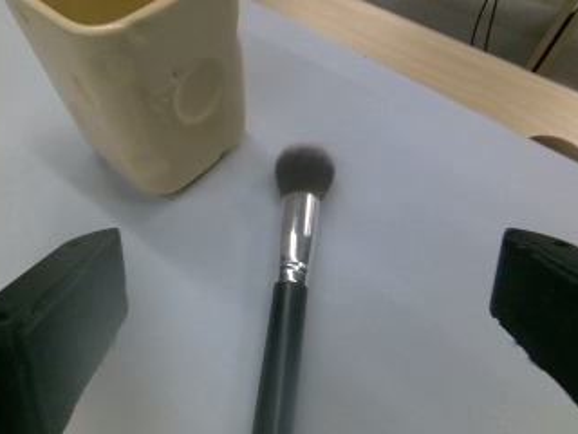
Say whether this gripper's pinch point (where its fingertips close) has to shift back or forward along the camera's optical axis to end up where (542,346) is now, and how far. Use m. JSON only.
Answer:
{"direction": "back", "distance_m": 0.030}

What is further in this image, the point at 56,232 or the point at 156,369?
the point at 56,232

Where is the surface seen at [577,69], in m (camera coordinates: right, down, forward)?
(0.894, -0.458, 1.250)

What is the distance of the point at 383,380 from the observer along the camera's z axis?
179 mm

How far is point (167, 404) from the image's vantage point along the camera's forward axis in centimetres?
17.0

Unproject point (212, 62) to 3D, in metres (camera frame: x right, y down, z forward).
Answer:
(-0.036, -0.072, 0.182)

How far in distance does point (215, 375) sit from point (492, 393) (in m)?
0.124

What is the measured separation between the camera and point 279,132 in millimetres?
259

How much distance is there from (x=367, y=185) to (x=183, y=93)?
0.390 ft

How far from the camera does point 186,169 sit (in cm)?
21.8

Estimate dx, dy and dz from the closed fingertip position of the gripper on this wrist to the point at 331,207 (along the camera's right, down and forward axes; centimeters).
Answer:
(2.0, -1.2, 11.6)

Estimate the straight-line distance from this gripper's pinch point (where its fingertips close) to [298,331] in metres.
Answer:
0.077

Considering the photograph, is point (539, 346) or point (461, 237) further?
point (461, 237)

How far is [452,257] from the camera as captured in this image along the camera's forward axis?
8.41 inches

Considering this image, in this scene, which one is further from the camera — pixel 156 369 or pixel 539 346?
pixel 156 369

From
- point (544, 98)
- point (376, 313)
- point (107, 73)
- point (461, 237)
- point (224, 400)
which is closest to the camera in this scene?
point (107, 73)

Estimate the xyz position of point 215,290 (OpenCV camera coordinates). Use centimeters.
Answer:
(-3.7, 3.7, 19.9)

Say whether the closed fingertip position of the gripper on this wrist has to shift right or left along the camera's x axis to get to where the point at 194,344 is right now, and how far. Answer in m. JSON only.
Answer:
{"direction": "left", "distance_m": 0.049}

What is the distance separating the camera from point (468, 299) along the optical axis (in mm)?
201

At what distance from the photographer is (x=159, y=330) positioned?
188mm

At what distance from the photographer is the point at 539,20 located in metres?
1.194

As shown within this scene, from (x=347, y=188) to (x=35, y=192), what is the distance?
187mm

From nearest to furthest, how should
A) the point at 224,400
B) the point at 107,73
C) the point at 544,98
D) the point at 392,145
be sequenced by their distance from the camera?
the point at 107,73 → the point at 224,400 → the point at 392,145 → the point at 544,98

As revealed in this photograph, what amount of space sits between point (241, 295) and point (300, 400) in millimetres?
56

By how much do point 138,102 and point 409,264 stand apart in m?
0.155

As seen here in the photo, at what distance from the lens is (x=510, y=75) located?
332 millimetres

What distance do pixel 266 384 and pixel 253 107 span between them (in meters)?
0.182
